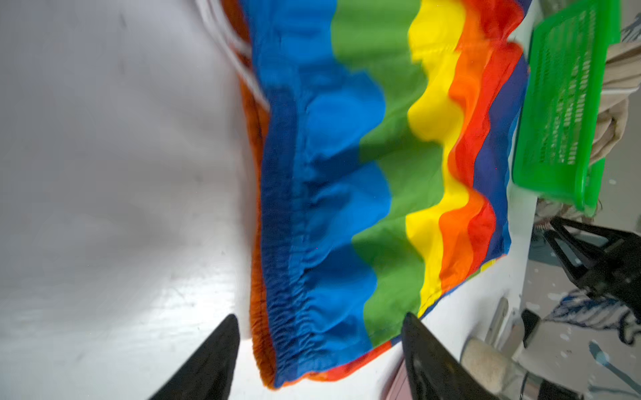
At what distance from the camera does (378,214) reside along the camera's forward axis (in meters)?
0.15

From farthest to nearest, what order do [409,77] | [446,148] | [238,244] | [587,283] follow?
[587,283] > [446,148] > [409,77] > [238,244]

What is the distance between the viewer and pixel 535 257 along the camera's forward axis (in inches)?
24.47

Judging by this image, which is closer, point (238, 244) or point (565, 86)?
point (238, 244)

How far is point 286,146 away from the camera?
4.91 inches

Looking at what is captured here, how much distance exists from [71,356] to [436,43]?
0.954 ft

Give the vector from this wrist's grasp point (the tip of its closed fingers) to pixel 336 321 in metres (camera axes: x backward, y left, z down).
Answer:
(-0.056, -0.012, 0.027)

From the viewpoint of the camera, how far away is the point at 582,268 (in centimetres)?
35.1

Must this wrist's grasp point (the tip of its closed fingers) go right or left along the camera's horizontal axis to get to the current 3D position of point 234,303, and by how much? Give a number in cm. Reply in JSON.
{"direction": "left", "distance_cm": 5.4}

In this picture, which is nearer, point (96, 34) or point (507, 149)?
point (96, 34)

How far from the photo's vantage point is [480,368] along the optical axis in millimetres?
353

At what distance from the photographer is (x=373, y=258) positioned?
0.563 ft

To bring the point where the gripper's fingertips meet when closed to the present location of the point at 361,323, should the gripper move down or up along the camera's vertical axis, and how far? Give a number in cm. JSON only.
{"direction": "down", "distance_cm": 3.8}

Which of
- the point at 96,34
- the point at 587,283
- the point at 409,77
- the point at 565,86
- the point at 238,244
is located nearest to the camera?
the point at 96,34

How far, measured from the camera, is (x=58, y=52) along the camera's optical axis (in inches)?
3.65

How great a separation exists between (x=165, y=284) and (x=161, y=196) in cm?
4.5

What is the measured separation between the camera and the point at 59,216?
0.10m

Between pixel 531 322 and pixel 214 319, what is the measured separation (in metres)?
0.57

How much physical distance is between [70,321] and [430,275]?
25.0cm

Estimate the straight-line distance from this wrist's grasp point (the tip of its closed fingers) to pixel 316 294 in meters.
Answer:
0.05

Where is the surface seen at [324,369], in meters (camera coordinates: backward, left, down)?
(-0.144, -0.003, 0.104)

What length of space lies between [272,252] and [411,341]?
0.08 meters

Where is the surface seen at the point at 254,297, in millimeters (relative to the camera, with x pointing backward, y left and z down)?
(-145, 42, 61)

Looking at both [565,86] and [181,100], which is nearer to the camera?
[181,100]

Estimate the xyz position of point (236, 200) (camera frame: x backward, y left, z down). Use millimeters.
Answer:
(-140, 51, 3)

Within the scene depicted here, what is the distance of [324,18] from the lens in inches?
5.00

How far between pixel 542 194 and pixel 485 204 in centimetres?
23.9
